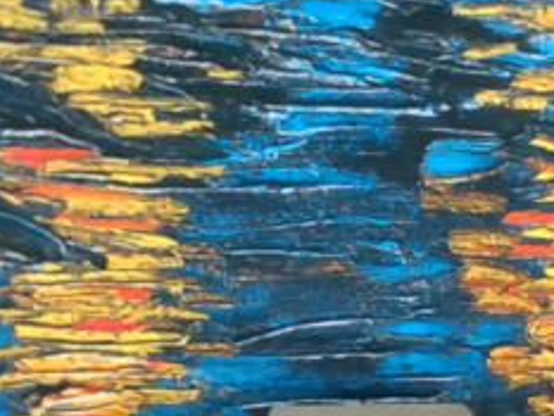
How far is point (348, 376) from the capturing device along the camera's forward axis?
1.041ft

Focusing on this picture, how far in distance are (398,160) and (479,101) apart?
2.9 centimetres

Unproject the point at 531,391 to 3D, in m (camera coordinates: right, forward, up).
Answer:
(0.077, 0.316, -0.055)

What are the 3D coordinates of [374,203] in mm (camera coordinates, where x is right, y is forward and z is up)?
(29, 316, 2)

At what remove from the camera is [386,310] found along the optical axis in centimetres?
31.7

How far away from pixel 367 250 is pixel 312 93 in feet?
0.158

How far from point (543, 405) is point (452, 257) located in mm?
53

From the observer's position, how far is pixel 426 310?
12.45 inches

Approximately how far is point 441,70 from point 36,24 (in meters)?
0.115

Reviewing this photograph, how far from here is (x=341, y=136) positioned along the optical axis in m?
0.316

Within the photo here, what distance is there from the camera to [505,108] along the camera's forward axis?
31.4 cm

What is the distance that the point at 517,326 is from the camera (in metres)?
0.315

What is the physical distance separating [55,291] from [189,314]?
0.127ft

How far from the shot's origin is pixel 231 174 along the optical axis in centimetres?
31.7

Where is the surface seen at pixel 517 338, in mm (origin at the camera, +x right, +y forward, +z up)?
(72, 315, -39)

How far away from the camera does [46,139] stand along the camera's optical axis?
31.9cm

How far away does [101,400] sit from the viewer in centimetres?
32.0

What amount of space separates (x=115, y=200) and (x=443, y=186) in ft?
0.314
